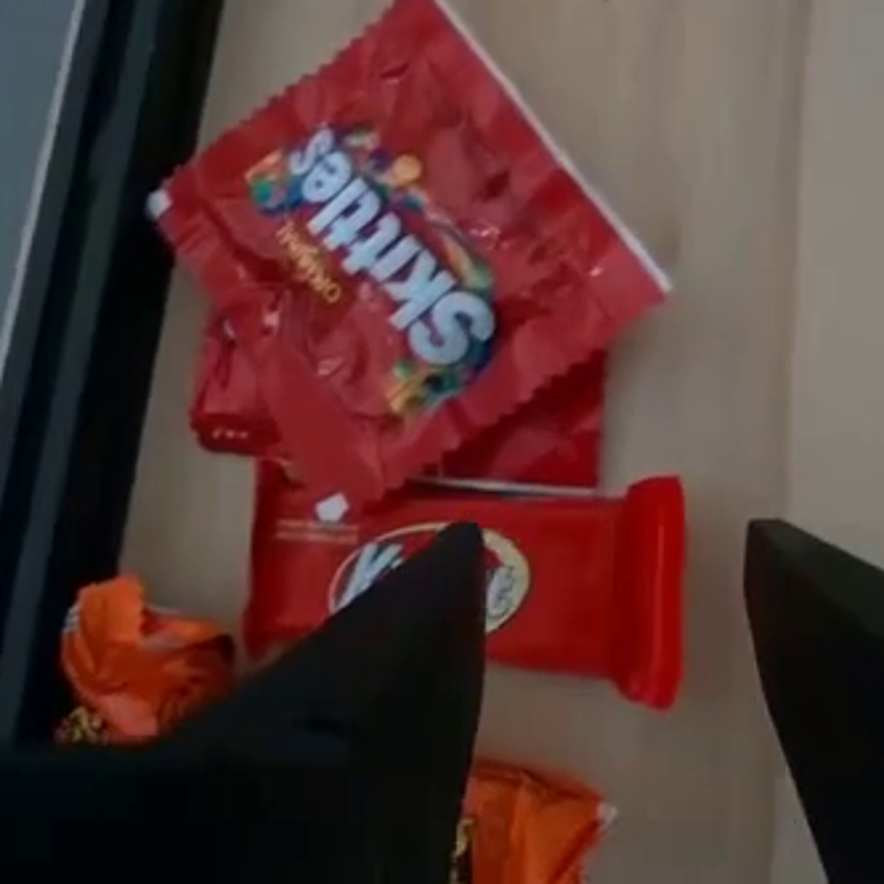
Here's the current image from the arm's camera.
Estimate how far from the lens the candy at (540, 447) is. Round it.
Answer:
6 inches or so.
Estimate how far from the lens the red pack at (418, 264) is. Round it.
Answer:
6 inches or so.
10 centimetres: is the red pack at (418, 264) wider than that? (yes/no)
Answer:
no
